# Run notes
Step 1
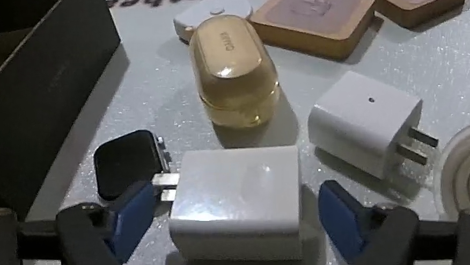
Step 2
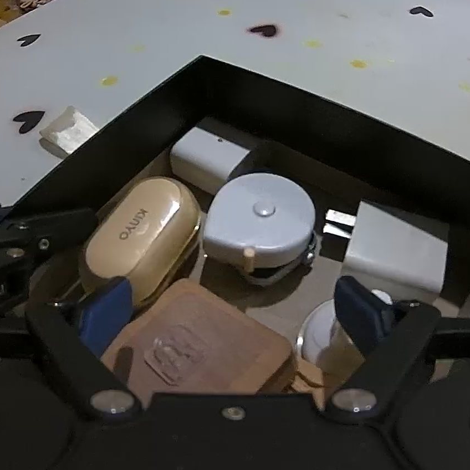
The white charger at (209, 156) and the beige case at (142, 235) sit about 6.8 cm from each other.
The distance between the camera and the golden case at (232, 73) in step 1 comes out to 19.8 cm.
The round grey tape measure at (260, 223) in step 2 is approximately 6.1 cm in width.
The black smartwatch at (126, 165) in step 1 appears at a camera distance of 19.7 cm.
